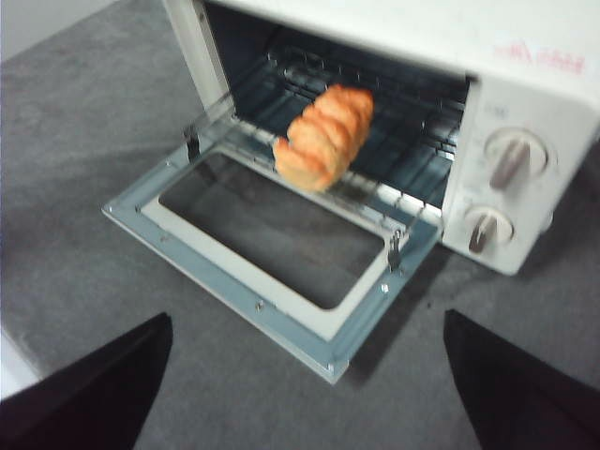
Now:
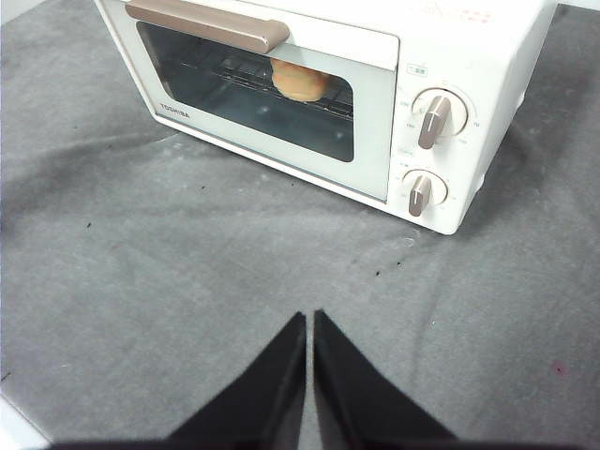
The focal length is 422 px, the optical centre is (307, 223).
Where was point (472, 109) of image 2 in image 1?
[554, 154]
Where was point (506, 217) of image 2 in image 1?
[571, 258]
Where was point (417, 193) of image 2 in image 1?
[481, 231]
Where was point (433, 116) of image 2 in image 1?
[508, 159]
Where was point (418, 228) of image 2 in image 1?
[476, 264]
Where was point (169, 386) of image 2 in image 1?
[211, 402]
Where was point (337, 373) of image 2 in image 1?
on the gripper
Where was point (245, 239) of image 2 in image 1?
[293, 257]
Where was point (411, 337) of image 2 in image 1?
hidden
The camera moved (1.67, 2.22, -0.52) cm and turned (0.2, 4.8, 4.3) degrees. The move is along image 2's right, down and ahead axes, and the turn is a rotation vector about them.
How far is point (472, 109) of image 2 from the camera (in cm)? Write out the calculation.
Same point in image 1: (554, 154)
Lens distortion: small
With the camera's turn undone = (554, 154) rotated by (-0.2, -4.8, -4.3) degrees = (503, 142)
Parallax in y = 142 - 109 = 33 px
Pixels from centre = 142 - 223 = -81 px
Depth = (focal length * move down - pixels from centre * move ahead) / parallax = (422 * 2.22 - (-81) * (-0.52)) / 33 = (936.84 - 42.12) / 33 = 894.72 / 33 = 27.1 cm
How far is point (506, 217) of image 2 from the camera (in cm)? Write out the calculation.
Same point in image 1: (571, 258)
Lens distortion: small
With the camera's turn undone = (571, 258) rotated by (-0.2, -4.8, -4.3) degrees = (526, 240)
Parallax in y = 240 - 217 = 23 px
Pixels from centre = 240 - 223 = 17 px
Depth = (focal length * move down - pixels from centre * move ahead) / parallax = (422 * 2.22 - 17 * (-0.52)) / 23 = (936.84 - (-8.84)) / 23 = 945.68 / 23 = 41.1 cm
